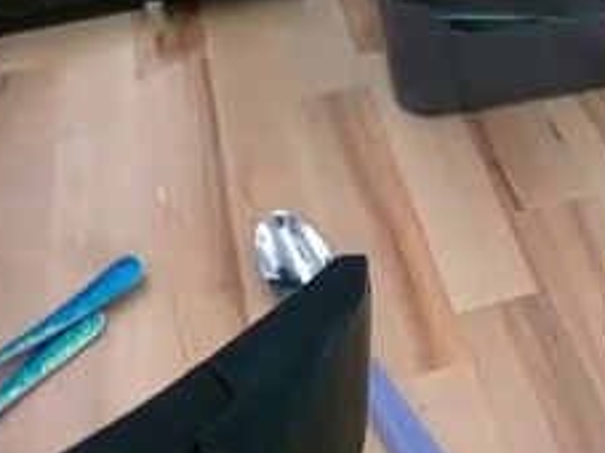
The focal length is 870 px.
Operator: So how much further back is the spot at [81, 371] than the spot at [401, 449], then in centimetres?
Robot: 5.5 centimeters
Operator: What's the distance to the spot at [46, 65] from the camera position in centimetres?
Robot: 57.5 centimeters
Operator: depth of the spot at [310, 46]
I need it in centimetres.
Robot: 55.2 centimeters
